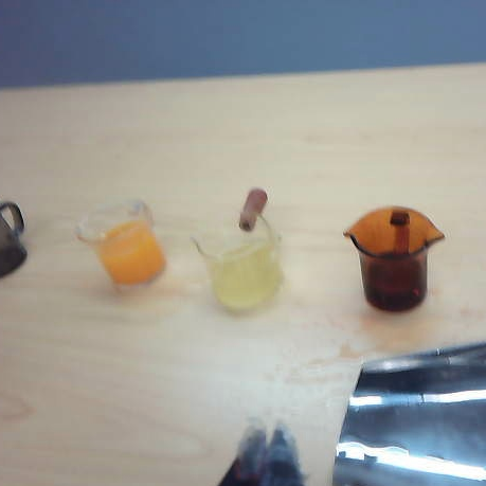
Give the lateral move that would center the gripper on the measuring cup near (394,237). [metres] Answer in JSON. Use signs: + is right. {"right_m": 0.064}
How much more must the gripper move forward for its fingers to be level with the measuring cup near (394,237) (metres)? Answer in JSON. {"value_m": 0.252}
